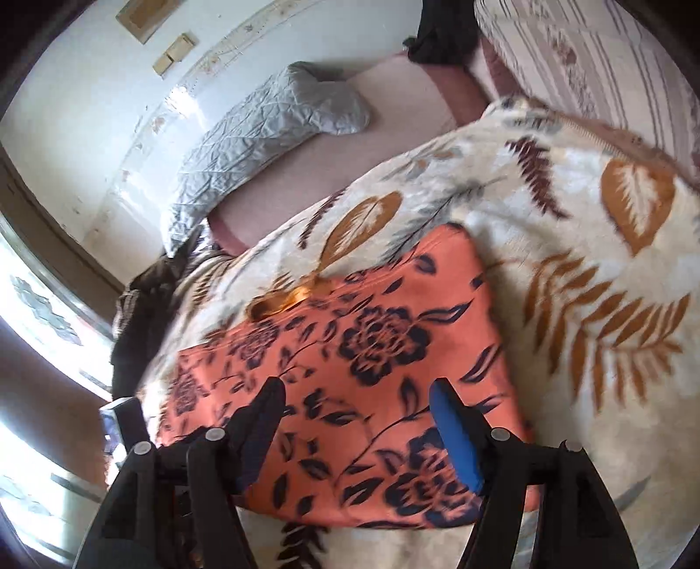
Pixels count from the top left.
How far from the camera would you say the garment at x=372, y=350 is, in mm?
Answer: 214 mm.
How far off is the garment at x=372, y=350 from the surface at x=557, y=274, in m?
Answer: 0.166 m.
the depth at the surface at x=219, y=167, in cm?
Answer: 48.9 cm.
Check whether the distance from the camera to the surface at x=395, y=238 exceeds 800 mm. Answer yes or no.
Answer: No.
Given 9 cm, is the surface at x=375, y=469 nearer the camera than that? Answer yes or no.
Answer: No.
